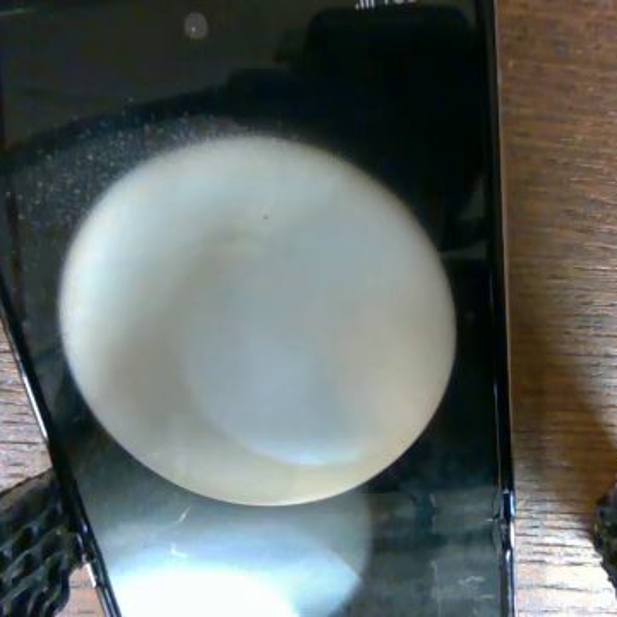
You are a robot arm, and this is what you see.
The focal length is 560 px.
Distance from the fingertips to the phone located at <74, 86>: 78 millimeters.
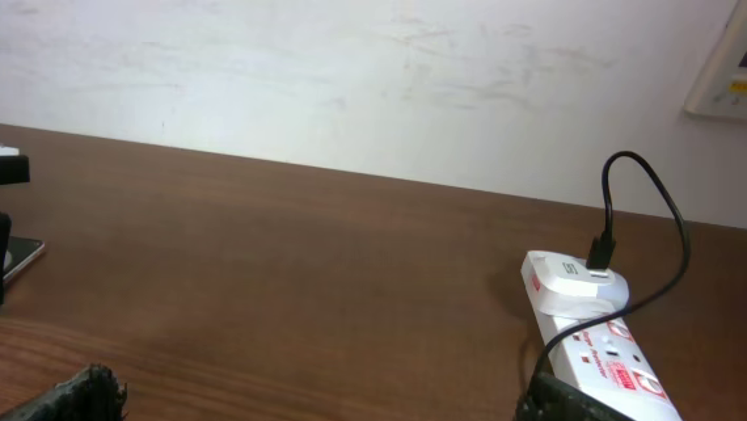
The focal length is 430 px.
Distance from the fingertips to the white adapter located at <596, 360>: 292 millimeters.
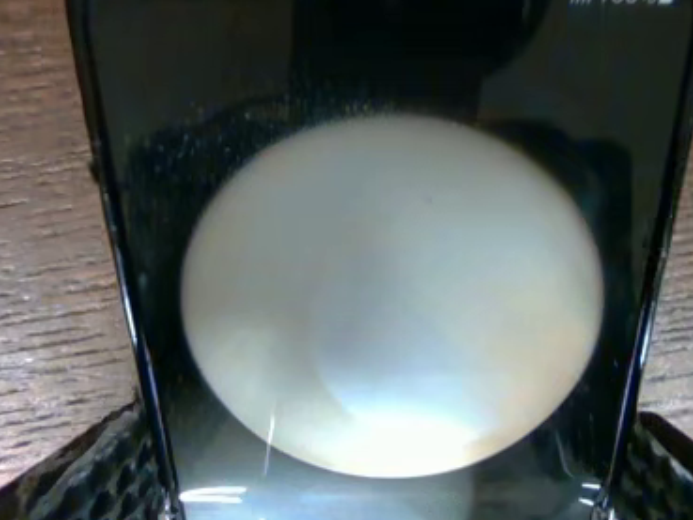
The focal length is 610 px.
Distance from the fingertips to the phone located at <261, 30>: 64 millimeters.
